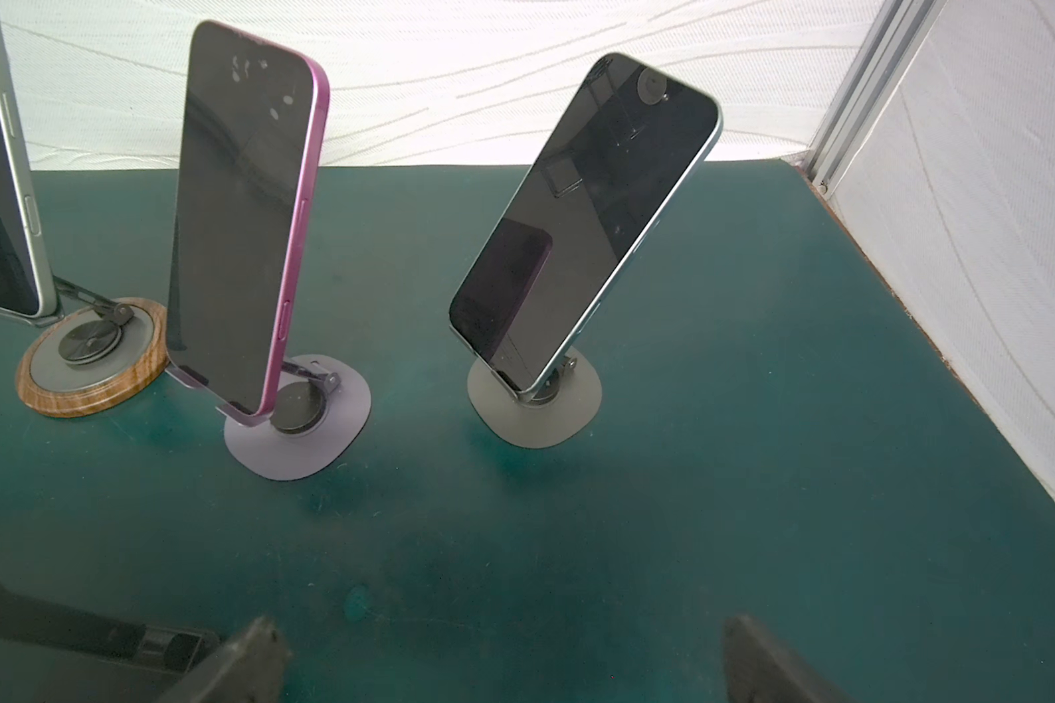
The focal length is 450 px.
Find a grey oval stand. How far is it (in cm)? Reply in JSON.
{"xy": [535, 424], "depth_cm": 27.5}
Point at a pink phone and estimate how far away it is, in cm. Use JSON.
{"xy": [256, 103], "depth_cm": 17.4}
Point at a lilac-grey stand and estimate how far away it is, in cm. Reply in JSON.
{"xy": [287, 443], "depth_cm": 26.6}
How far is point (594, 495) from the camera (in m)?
0.250
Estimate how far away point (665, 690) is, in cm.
19.8
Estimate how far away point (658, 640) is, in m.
0.210
